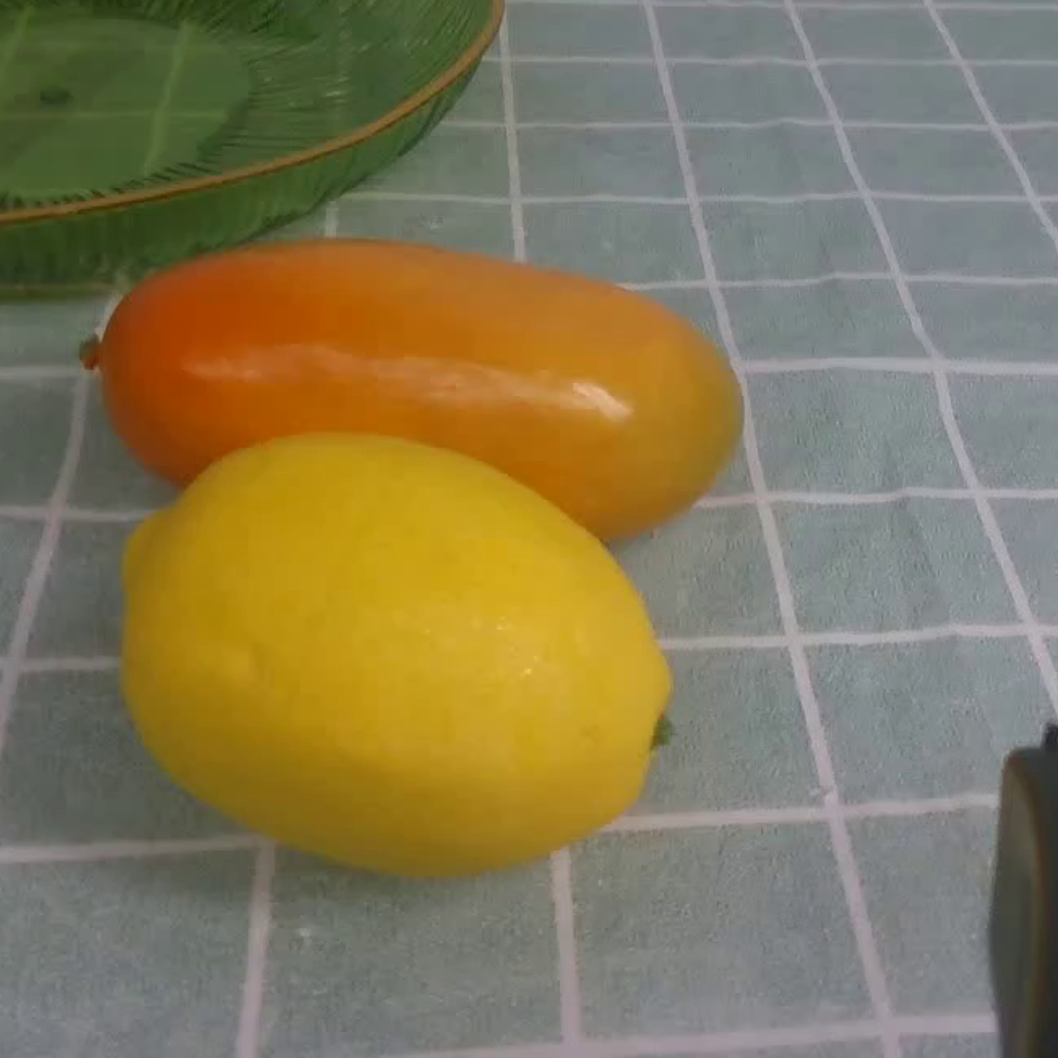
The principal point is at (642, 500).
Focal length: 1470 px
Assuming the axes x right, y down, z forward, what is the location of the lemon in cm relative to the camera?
(-3.6, 2.1, 20.3)
